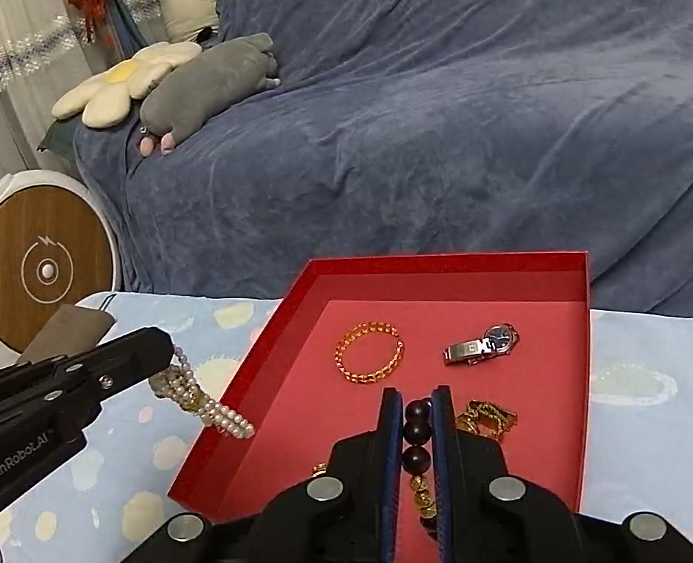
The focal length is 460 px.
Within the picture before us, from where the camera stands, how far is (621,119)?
57.1 centimetres

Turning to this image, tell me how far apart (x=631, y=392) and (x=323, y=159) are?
0.702 m

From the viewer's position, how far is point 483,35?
35.17 inches

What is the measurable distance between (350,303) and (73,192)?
1035 millimetres

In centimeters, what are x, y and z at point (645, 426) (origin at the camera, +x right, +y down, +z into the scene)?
(18.2, 9.2, 22.9)

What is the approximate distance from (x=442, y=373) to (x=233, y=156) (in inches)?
30.63

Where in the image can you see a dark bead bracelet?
[419,446]

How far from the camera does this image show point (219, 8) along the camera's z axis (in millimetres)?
1419

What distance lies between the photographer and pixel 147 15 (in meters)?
1.578

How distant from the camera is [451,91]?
30.50 inches

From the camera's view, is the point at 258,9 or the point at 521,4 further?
the point at 258,9

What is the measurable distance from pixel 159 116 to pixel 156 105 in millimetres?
34

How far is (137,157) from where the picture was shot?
1.156 meters

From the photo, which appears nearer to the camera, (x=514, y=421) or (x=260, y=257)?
(x=514, y=421)

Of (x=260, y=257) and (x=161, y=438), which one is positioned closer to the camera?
(x=161, y=438)

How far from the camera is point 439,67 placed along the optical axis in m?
0.909

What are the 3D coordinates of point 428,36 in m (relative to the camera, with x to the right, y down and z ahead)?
(0.177, -0.584, 0.966)

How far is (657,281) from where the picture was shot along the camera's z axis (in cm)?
61.3
